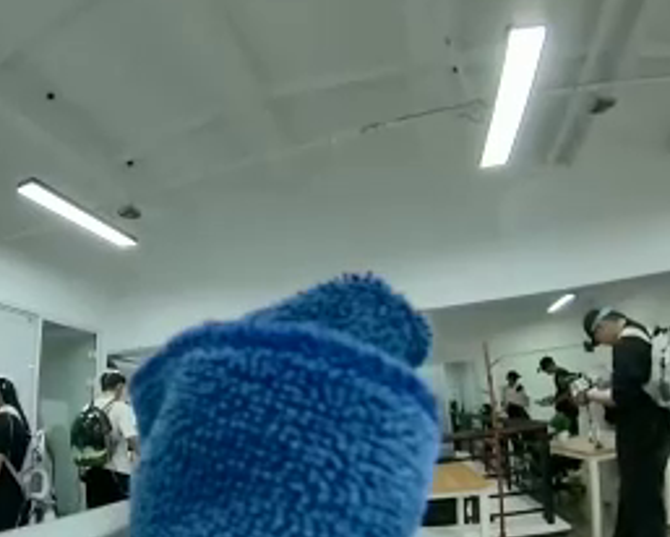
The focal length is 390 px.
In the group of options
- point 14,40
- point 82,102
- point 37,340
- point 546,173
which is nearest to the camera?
point 14,40

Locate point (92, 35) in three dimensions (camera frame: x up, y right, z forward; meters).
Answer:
(1.559, -1.461, 2.019)

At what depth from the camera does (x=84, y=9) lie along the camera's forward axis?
184.6cm

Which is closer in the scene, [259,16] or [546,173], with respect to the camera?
[259,16]

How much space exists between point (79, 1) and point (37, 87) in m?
0.830

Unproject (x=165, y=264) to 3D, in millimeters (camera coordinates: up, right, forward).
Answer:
(63, -1915, 4191)

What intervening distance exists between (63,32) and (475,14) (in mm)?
2657

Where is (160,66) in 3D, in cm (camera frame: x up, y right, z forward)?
(144.6, -114.5, 240.5)

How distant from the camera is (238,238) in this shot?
415.2 cm

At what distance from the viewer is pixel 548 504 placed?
9.805ft

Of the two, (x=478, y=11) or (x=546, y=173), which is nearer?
(x=478, y=11)

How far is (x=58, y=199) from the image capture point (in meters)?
2.184

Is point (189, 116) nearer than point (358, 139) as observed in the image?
Yes

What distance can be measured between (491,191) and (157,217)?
353.1 centimetres

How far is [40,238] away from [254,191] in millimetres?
2278

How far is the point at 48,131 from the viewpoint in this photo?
2.453 metres

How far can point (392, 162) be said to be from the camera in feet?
12.527

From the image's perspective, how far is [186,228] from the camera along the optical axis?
427.3cm

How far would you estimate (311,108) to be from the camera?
10.125ft

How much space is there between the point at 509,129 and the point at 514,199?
1713mm

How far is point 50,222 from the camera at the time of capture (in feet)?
10.467

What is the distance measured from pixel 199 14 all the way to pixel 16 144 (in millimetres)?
1869

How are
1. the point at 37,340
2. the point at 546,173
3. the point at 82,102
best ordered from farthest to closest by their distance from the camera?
the point at 546,173 → the point at 37,340 → the point at 82,102
